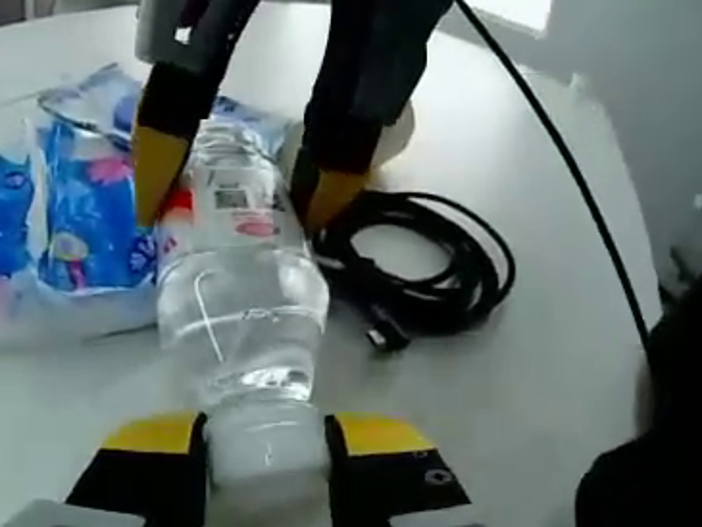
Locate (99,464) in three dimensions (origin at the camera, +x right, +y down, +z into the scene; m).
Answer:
(-0.051, 0.045, 0.068)

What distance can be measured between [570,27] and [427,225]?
1.939 m

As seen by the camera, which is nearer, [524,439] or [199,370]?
[199,370]

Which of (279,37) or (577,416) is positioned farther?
(279,37)

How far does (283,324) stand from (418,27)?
0.103 meters

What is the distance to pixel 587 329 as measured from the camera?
21.2 centimetres

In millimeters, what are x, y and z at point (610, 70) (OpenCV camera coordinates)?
(1267, -841, 1473)

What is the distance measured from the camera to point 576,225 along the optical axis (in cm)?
30.4

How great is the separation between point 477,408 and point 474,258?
9.6cm

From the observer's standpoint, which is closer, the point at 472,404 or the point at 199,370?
the point at 199,370

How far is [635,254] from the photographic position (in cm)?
31.5

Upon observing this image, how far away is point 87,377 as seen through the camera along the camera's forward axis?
0.129 meters

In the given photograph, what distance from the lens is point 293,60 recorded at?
473 millimetres

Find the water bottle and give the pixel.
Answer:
(233, 293)

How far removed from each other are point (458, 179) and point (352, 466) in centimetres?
26.7

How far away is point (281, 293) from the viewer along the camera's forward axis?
0.395 feet

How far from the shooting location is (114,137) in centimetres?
23.4

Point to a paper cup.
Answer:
(397,137)

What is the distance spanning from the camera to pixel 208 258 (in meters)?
0.121
